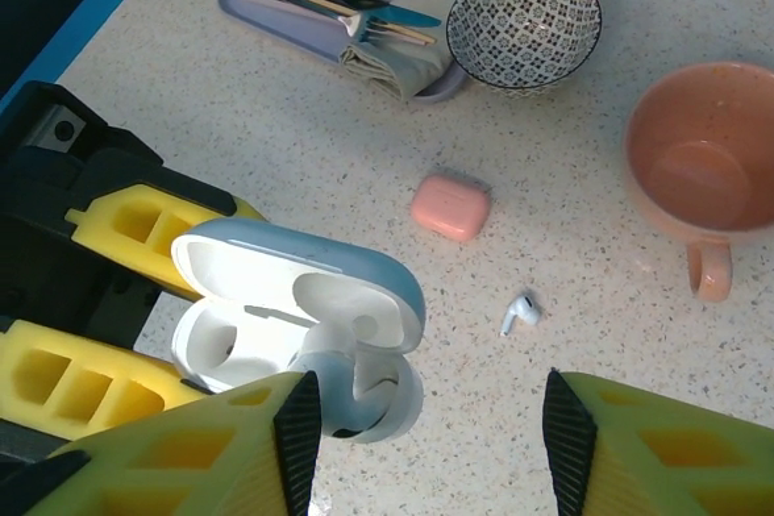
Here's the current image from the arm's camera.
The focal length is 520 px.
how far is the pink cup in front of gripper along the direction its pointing ~0.282 m
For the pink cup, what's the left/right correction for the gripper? 0.217 m to the right
